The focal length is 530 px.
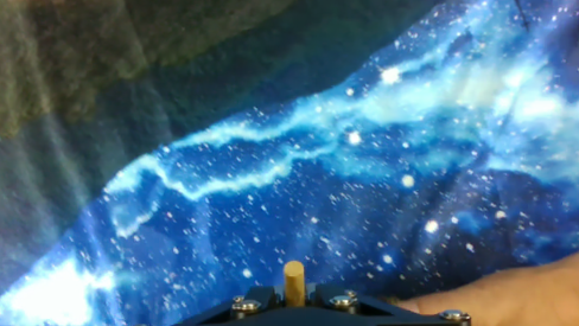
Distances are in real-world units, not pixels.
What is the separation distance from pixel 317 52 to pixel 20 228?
0.754ft

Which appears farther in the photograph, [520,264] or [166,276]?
[520,264]

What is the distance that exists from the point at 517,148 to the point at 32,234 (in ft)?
1.120

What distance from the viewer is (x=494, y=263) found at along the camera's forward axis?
1.323 feet

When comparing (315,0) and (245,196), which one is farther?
(245,196)

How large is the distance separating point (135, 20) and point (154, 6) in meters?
0.015

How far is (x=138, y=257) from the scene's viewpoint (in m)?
0.374

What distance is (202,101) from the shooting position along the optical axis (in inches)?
14.01

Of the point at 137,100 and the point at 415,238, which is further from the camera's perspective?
the point at 415,238

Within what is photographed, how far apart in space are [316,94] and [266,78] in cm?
3.5

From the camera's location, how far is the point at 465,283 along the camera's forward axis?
0.404 meters

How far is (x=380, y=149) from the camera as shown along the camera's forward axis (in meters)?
0.375

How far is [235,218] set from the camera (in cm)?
37.6

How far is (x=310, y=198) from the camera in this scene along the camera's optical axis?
0.378 metres

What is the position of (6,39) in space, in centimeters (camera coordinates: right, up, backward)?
(-17.6, 7.7, -33.7)

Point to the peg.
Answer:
(296,286)

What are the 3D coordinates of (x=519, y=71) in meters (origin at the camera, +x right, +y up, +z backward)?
(0.159, 0.063, -0.369)

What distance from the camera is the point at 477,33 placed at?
1.189ft
